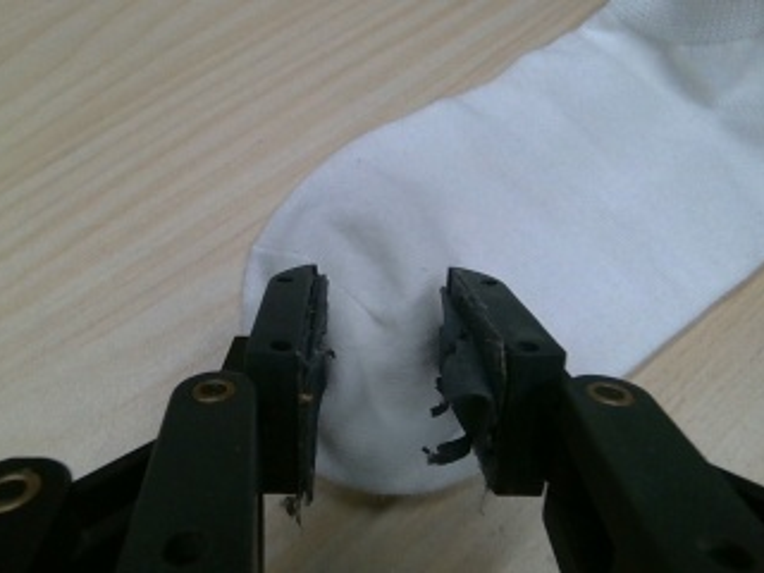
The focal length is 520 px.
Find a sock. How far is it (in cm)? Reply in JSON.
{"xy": [621, 173], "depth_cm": 12.4}
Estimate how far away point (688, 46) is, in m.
0.15
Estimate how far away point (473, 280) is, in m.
0.09
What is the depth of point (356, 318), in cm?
10.0
